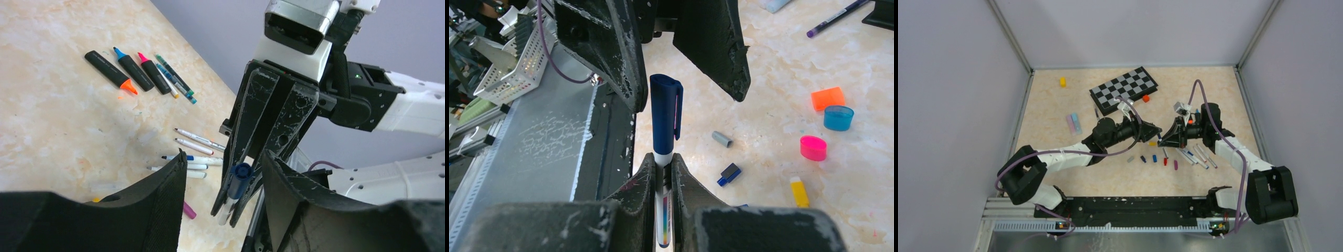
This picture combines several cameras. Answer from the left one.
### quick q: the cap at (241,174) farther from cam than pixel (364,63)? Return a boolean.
false

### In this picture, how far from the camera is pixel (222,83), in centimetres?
63.4 centimetres

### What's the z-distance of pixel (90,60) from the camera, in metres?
0.372 metres

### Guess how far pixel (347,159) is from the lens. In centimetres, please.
70.6 centimetres

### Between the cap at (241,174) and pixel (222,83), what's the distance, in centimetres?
48.6 centimetres

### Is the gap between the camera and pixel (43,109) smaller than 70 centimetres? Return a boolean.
true

